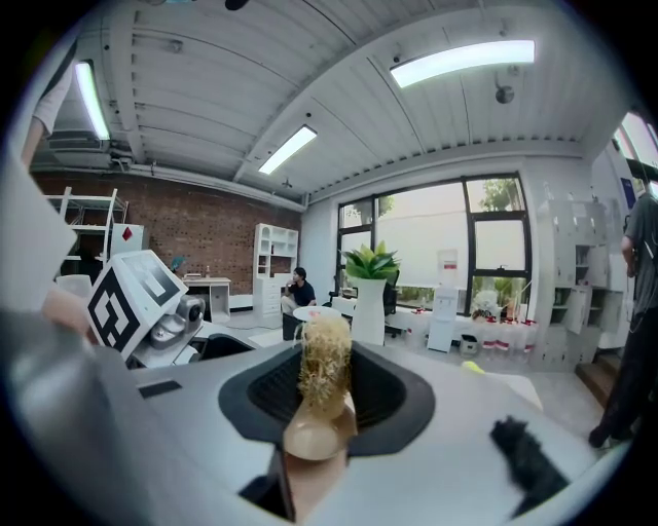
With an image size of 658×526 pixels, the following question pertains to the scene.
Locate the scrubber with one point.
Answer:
(323, 371)

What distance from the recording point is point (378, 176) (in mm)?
2505

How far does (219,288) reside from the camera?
248.8cm

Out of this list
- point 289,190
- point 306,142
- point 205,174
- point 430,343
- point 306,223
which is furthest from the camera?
point 306,223

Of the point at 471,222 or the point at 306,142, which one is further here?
the point at 471,222

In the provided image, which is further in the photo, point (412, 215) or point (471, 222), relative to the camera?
point (412, 215)

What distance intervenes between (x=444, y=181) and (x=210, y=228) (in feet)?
14.362

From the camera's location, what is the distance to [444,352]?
5.266 feet

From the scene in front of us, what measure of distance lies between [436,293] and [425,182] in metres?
1.924

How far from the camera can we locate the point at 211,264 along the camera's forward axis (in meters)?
2.600

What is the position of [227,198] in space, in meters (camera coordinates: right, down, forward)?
(-2.188, -1.397, 2.742)

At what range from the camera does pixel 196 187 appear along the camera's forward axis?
2.264m

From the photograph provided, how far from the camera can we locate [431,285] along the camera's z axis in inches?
90.48

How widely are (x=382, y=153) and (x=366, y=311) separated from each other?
2721 mm

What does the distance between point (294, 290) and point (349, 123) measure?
2.702 m

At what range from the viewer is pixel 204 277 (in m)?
2.492

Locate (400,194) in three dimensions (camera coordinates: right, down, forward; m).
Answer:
(1.298, -1.349, 2.667)

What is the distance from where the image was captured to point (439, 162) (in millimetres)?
1834
